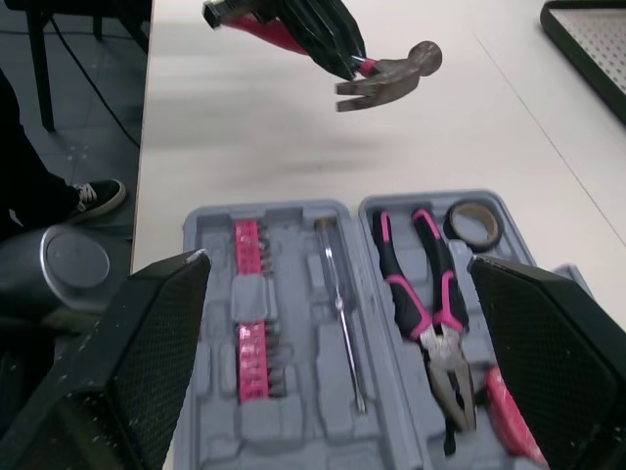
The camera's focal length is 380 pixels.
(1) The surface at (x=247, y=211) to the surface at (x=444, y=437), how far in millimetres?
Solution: About 188 mm.
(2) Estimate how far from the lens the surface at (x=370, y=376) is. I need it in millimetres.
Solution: The surface at (x=370, y=376) sits about 223 mm away.
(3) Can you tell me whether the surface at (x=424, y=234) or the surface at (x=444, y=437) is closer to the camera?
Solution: The closer one is the surface at (x=444, y=437).
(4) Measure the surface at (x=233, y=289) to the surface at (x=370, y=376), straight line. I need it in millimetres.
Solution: Roughly 100 mm.
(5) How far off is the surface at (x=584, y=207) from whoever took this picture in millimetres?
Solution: That's 336 mm.
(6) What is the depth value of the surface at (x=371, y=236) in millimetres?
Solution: Somewhere near 274 mm.
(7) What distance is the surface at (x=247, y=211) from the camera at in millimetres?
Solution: Maybe 275 mm.
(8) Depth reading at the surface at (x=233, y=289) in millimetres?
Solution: Approximately 244 mm.
